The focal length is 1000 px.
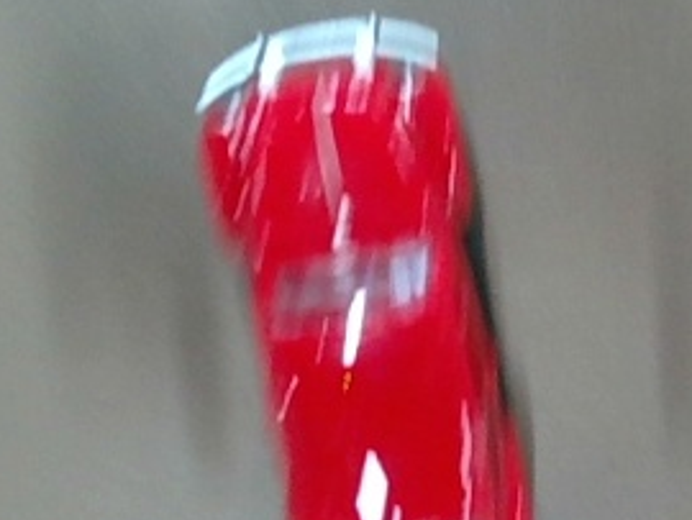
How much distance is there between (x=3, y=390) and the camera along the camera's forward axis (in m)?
0.20

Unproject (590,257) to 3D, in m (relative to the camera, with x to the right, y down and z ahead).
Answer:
(0.049, 0.000, 0.195)

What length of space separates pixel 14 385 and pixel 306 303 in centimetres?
6.8

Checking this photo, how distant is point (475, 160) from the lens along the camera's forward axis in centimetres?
19.4

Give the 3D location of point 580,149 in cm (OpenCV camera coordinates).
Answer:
(4.6, -2.2, 19.3)

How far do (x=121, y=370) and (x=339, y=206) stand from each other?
61 mm

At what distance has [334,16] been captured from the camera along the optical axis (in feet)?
0.64

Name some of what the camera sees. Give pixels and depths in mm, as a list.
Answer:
- toy (375,347): 173 mm

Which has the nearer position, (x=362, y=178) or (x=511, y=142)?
(x=362, y=178)

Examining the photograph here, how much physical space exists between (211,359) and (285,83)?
0.06 meters

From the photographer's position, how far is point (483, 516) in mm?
185

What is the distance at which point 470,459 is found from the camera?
0.18 meters

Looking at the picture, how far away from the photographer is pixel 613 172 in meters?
0.19

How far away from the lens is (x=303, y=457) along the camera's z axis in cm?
18.1

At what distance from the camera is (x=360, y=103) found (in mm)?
176

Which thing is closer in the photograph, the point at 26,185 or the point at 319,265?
the point at 319,265

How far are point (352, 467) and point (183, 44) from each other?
0.09 metres
